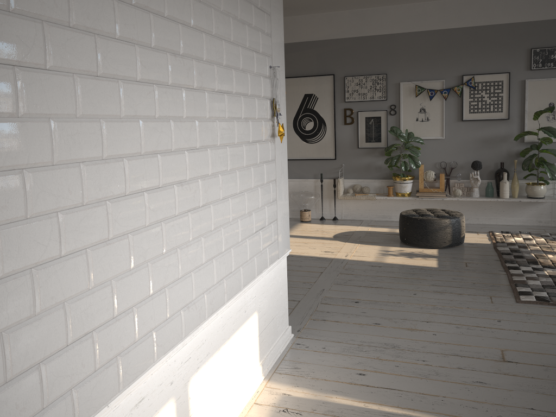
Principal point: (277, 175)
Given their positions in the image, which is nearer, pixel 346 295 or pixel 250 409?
pixel 250 409

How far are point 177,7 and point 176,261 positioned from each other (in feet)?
3.10

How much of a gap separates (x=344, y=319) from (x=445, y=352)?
0.76 meters

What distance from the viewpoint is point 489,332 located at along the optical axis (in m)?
3.19

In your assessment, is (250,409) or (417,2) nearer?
(250,409)

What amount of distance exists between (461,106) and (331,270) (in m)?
3.24

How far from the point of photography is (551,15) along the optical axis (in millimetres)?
6003

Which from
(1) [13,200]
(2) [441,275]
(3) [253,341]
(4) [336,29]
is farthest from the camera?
(4) [336,29]

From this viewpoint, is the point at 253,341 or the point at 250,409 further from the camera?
the point at 253,341

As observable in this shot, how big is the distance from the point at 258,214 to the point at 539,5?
5.38 meters

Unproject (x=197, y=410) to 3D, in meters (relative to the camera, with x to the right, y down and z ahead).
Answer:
(-0.33, 0.98, 1.99)

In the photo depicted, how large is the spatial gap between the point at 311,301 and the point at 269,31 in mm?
2145

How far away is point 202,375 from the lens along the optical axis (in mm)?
2033

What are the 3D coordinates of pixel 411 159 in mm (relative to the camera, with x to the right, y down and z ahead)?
(1787, -219, 6441)

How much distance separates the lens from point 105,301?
140 centimetres

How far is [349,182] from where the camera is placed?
7.04 m

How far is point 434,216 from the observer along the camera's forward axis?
5.35 meters

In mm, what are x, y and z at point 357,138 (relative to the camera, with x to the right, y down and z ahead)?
(1149, -542, 6940)

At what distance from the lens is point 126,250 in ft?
4.92

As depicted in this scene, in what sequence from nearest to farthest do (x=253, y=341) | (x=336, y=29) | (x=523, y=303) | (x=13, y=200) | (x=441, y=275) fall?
(x=13, y=200) < (x=253, y=341) < (x=523, y=303) < (x=441, y=275) < (x=336, y=29)

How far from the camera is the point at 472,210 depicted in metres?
6.54

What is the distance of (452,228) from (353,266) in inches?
51.8

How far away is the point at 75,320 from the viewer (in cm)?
129
